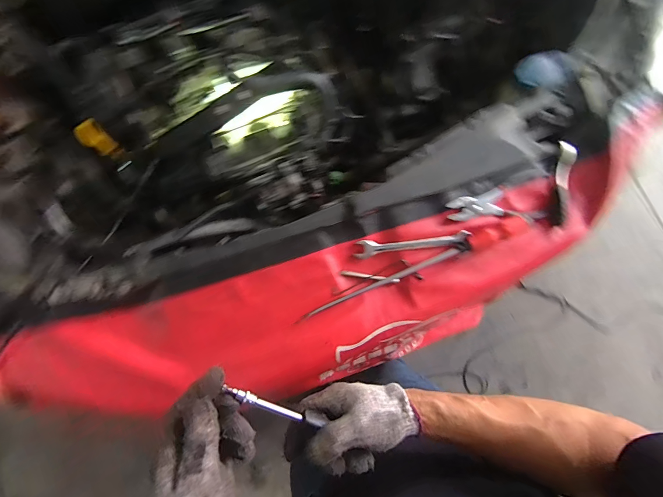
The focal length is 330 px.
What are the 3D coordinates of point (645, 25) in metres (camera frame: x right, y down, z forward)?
(0.584, -0.415, 0.606)

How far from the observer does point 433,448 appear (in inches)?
15.86

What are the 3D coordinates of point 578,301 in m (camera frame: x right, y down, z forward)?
(1.159, 0.248, 1.533)

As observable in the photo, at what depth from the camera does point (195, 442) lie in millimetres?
284

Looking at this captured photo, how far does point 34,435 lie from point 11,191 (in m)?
1.268

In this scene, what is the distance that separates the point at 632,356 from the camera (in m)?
1.544

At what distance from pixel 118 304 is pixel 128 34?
0.526 m

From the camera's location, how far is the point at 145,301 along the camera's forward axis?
54.0cm

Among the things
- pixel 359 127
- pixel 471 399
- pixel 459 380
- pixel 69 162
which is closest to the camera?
pixel 471 399

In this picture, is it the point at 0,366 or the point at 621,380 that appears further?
the point at 621,380

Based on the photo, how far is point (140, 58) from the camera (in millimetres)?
642

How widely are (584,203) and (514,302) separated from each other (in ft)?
3.259

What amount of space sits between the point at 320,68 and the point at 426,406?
0.677m

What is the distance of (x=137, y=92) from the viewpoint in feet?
2.124

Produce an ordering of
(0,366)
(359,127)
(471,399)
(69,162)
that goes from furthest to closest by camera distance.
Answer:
(359,127) > (69,162) > (0,366) > (471,399)

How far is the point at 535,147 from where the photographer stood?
60.8 centimetres

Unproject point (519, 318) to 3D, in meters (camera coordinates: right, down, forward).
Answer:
(0.856, 0.317, 1.487)

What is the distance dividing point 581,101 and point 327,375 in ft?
2.312

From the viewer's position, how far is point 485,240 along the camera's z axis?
21.88 inches

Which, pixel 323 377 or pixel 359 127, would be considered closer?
pixel 323 377

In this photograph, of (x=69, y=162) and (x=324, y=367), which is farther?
(x=69, y=162)

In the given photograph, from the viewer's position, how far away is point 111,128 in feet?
2.129

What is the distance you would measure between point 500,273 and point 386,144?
44.4cm
